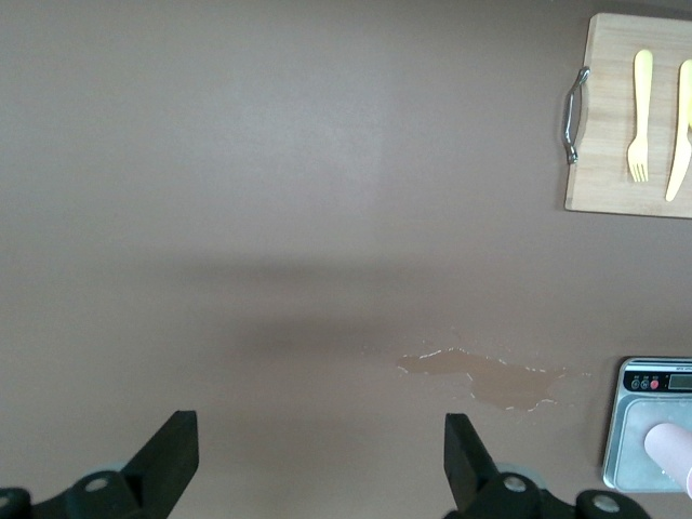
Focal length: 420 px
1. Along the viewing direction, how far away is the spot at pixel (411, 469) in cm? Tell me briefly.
60.2 cm, roughly.
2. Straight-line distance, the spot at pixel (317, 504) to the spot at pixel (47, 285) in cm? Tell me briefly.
I'd say 46.4 cm.
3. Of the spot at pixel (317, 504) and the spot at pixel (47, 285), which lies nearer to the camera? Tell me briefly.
I'd say the spot at pixel (47, 285).
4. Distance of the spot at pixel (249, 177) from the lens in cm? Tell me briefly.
About 51.1 cm.
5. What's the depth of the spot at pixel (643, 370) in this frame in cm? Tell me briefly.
Maybe 58.6 cm.
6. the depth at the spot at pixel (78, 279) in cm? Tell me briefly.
Maybe 51.4 cm.
